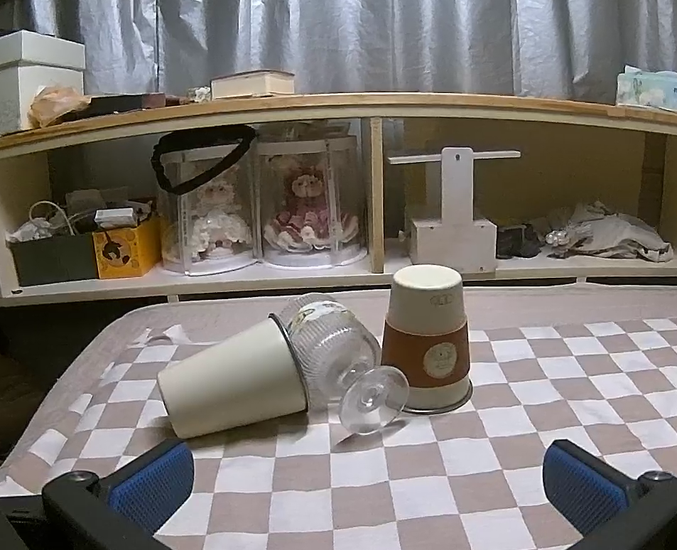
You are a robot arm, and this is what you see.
closer: the spot at pixel 607,389 or the spot at pixel 501,448: The spot at pixel 501,448.
closer: the spot at pixel 358,480 or the spot at pixel 132,366: The spot at pixel 358,480.
closer: the spot at pixel 149,418 or the spot at pixel 377,22: The spot at pixel 149,418.
